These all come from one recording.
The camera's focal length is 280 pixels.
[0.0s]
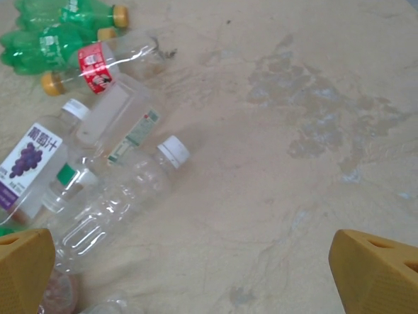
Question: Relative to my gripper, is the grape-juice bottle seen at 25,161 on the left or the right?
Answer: left

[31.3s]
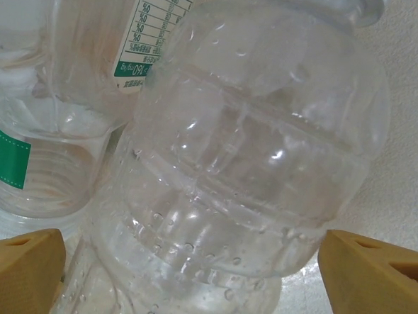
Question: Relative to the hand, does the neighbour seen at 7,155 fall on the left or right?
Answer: left

